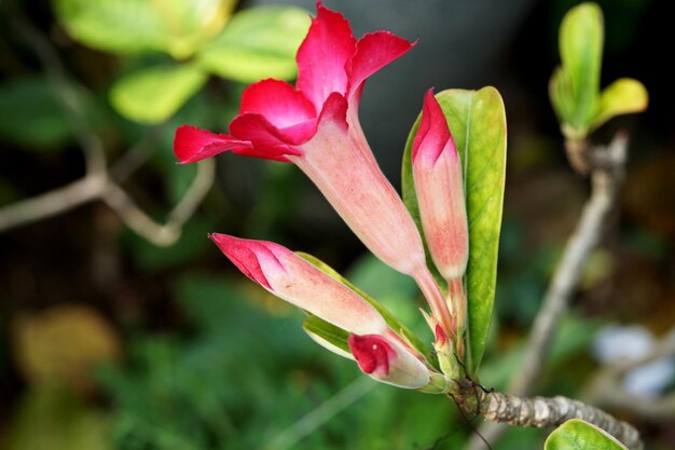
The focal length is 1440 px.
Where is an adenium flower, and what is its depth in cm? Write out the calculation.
Location: (325, 133)
Edge pixels: (297, 57), (409, 273)
Span in the image = √((409 − 297)² + (273 − 57)²) = 243 px
Physical span ≈ 5.0 cm
Distance = focal length × physical span / span in the image = 1440 × 5.0 / 243 = 29.6 cm
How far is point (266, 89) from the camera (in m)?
0.30
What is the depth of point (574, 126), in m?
0.38
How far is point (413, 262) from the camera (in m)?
0.31
